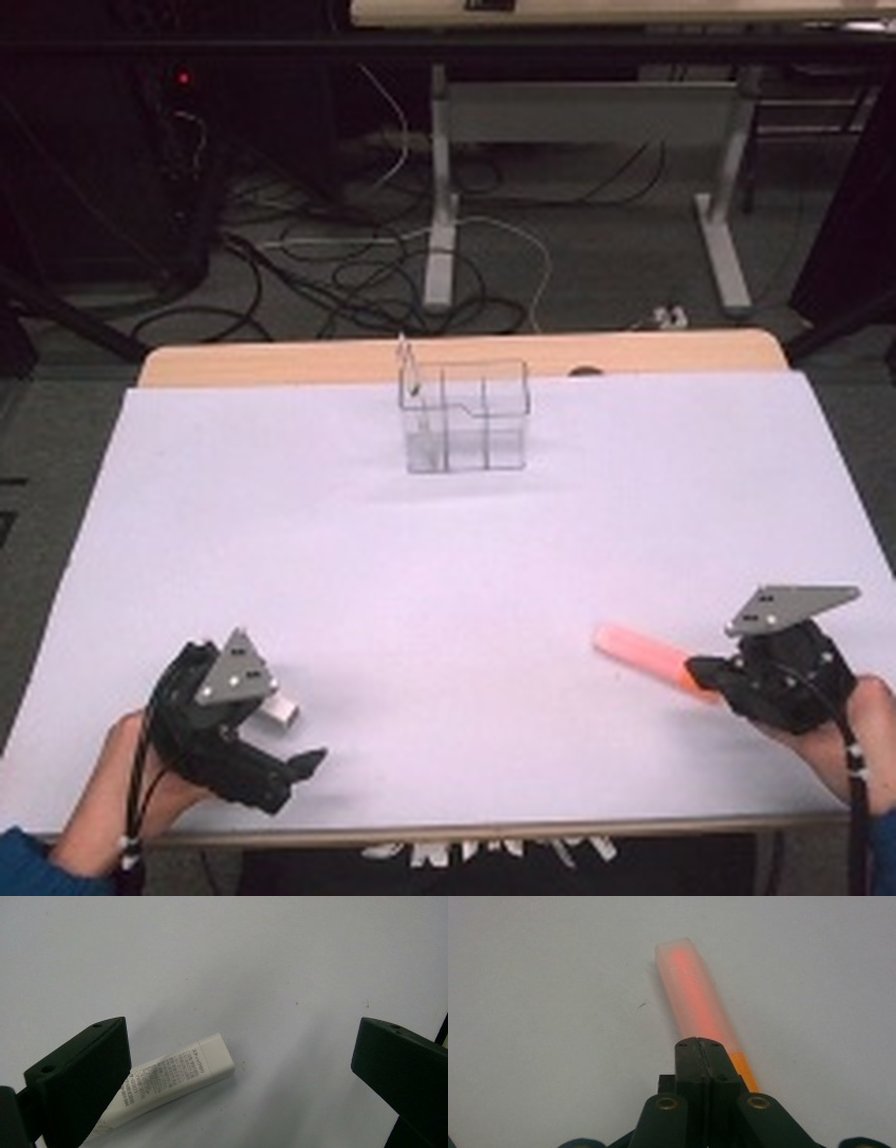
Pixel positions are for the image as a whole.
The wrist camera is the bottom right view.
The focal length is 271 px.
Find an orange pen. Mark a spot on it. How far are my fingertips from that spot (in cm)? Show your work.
Where the fingertips would meet: pixel (694, 1060), depth ≈ 11.2 cm
Orange pen: pixel (699, 1002), depth ≈ 14.8 cm
Ahead = object depth - fingertip depth = 14.8 - 11.2 = 3.6 cm
Right of the fingertips ≈ 0.5 cm
Down from the fingertips ≈ -3.0 cm
Total distance = √(ahead² + right² + down²) = √(3.6² + 0.5² + (-3.0)²) = 4.7 cm
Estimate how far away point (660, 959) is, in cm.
16.4
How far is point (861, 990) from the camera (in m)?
0.166
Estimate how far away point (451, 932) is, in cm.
18.9
